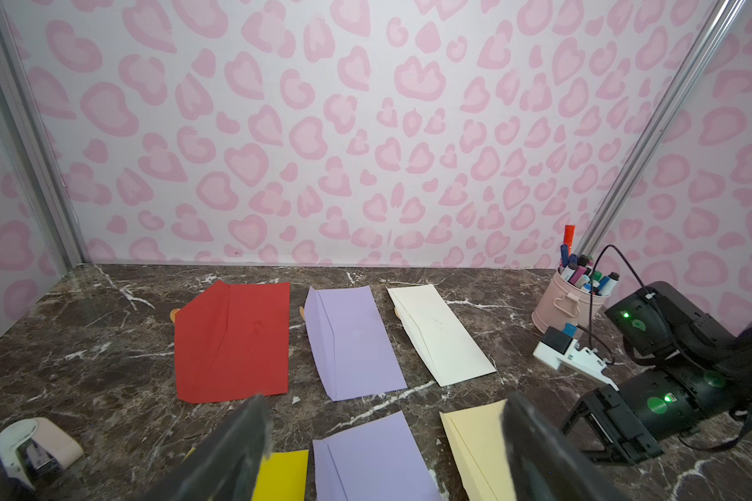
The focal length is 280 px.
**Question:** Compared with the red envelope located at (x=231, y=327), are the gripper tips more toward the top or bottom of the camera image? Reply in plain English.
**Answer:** The gripper tips are closer to the bottom edge than the red envelope located at (x=231, y=327).

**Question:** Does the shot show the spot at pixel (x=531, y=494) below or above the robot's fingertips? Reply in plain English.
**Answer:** The spot at pixel (x=531, y=494) appears below the robot's fingertips in the shot.

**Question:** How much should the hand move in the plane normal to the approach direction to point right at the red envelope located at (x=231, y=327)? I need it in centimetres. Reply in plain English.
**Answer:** The in-plane displacement from the gripper axis to the red envelope located at (x=231, y=327) amounts to 23.6 centimetres to the left and 21.2 centimetres down.

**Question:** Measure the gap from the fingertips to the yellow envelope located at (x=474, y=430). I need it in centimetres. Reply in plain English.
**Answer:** The yellow envelope located at (x=474, y=430) sits 35.7 centimetres from the gripper's fingertips.

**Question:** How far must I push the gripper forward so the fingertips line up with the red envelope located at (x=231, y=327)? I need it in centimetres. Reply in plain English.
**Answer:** Along the tool axis, the red envelope located at (x=231, y=327) sits beyond the tool tip by 27.7 centimetres.

